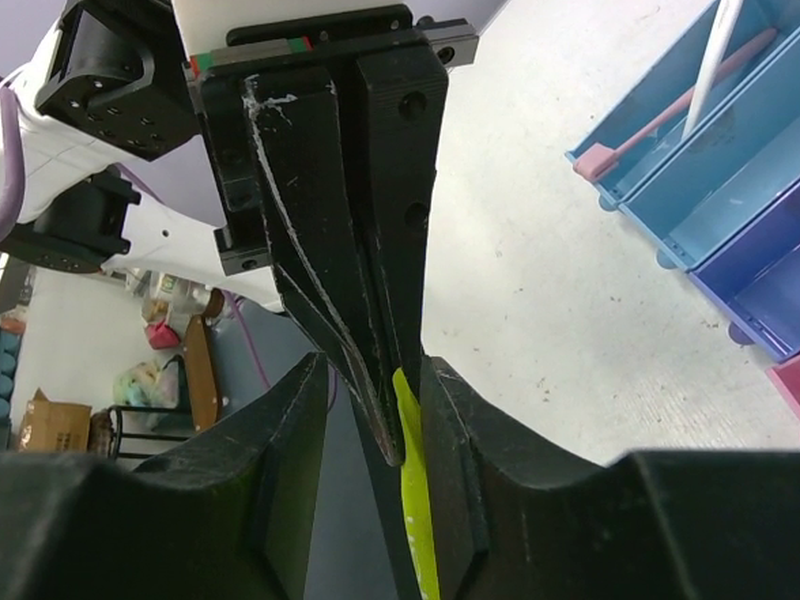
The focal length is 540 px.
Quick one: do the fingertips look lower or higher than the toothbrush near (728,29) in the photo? lower
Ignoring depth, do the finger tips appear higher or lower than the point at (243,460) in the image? higher
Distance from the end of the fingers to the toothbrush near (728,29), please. 0.394 m
